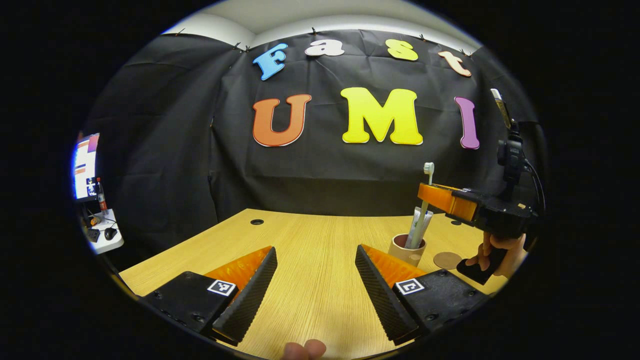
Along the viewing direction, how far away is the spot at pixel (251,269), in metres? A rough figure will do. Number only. 0.10
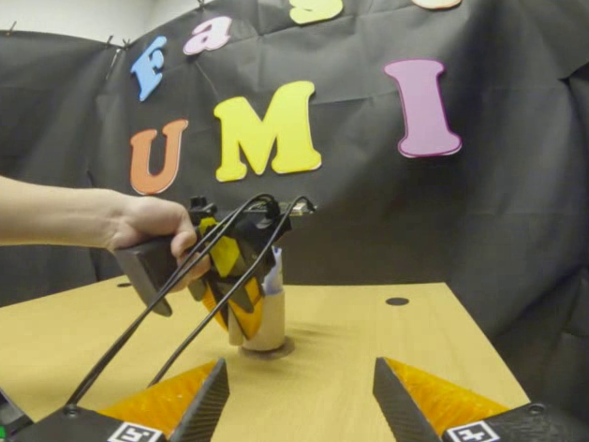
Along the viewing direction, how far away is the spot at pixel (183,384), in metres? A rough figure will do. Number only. 0.11
